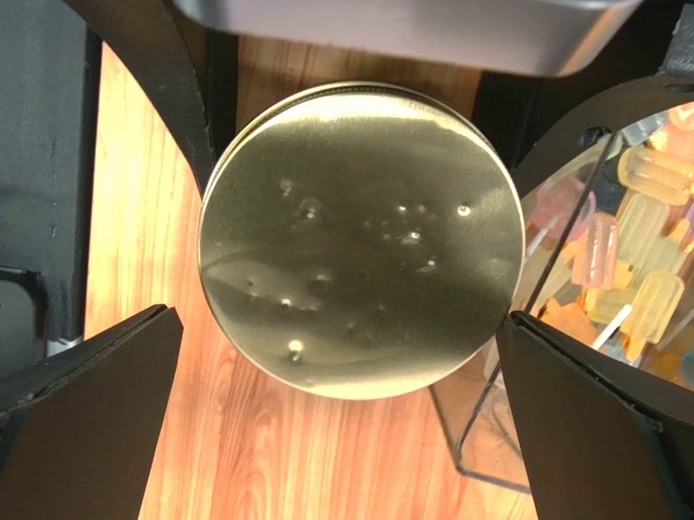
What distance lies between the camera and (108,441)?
106mm

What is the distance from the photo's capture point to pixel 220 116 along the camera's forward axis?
0.156m

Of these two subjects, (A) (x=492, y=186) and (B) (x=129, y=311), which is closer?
(A) (x=492, y=186)

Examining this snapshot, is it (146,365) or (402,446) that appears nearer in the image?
(146,365)

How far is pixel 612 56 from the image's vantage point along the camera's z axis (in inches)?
4.47

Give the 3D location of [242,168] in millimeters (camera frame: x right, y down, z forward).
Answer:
(-24, -21, 127)

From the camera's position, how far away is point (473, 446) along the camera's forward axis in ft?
0.554

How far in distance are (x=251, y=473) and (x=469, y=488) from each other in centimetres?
9.7

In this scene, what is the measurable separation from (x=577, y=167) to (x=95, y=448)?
0.177 metres

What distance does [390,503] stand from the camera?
9.67 inches

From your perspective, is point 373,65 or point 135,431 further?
point 373,65

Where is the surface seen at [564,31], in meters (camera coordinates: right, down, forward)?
(0.019, -0.020, 0.049)

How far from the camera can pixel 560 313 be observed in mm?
210

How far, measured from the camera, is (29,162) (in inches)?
7.46

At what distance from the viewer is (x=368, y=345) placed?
5.69 inches

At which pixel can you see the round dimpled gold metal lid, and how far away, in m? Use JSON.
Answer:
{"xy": [358, 239], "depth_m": 0.134}

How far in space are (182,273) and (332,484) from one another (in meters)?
0.114

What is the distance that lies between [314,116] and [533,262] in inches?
4.70
